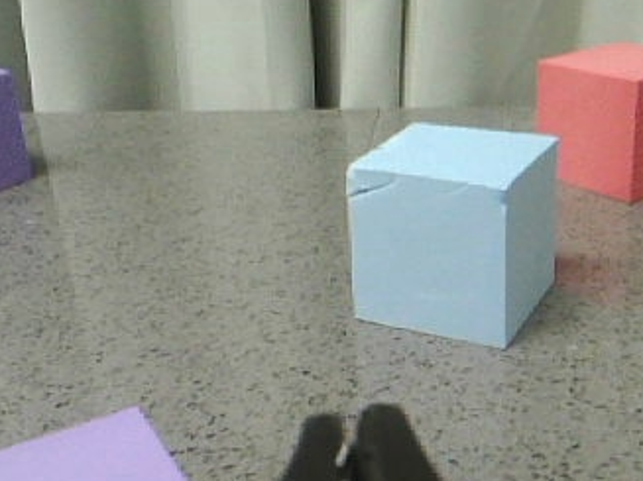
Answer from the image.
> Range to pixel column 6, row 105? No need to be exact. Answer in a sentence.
It's roughly 516 mm from the lens.
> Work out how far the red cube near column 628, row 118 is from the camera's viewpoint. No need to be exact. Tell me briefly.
Close to 441 mm.
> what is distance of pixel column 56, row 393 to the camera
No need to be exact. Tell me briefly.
329 mm from the camera.
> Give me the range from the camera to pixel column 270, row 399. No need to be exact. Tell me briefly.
About 317 mm from the camera.
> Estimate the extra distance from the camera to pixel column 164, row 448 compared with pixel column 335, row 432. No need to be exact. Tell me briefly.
by 85 mm
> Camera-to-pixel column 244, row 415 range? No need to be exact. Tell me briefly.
Close to 309 mm.
